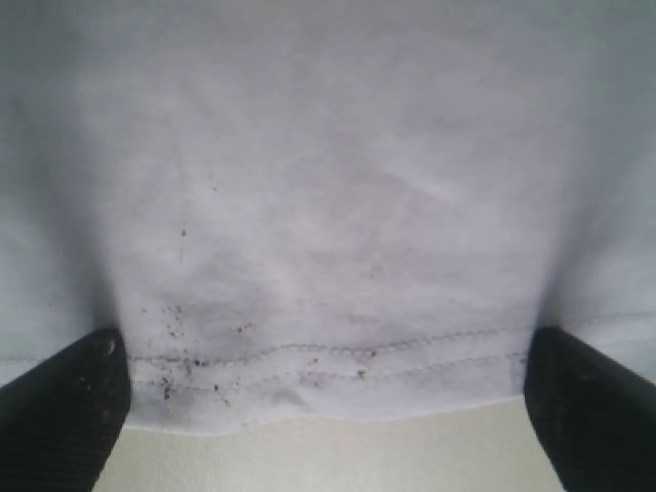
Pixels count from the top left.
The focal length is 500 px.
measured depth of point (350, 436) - 0.128 m
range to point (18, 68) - 0.101 m
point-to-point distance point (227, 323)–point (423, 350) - 0.046 m
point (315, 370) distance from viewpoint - 0.119 m
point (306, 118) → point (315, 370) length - 0.058 m
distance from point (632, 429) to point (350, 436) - 0.066 m
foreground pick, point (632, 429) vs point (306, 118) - Point (632, 429)
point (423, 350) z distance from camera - 0.119 m
